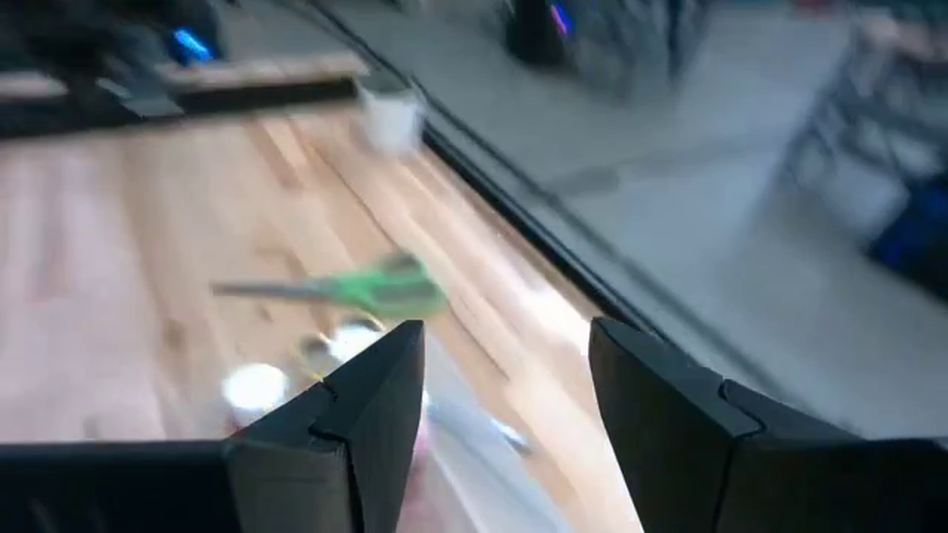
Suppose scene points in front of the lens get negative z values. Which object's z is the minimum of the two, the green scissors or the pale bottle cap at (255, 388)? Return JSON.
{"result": "the green scissors"}
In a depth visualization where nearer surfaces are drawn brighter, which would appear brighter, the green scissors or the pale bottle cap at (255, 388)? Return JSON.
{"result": "the pale bottle cap"}
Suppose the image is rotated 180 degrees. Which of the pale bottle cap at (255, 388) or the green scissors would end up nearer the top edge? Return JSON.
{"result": "the pale bottle cap"}
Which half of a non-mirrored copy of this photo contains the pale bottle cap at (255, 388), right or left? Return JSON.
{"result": "left"}
